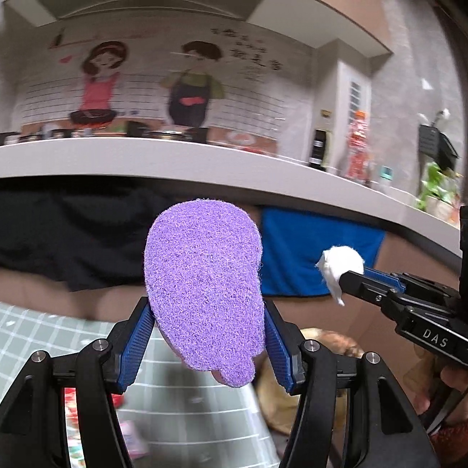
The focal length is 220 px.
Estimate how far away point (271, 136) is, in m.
0.84
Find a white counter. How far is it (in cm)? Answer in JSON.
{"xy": [169, 158], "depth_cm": 27.4}
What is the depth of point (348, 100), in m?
0.62
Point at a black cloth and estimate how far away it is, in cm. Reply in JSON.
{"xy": [35, 234], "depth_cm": 28.3}
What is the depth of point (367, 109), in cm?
63.7
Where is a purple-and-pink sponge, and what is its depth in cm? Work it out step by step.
Pixel: (205, 284)
Edges: (147, 295), (261, 292)
Size in the image = √((261 − 147)² + (295 − 292)²) = 114 px
Real size ≈ 5.7 cm
Depth = focal length × real size ÷ size in the image = 220 × 5.7 ÷ 114 = 11.0 cm
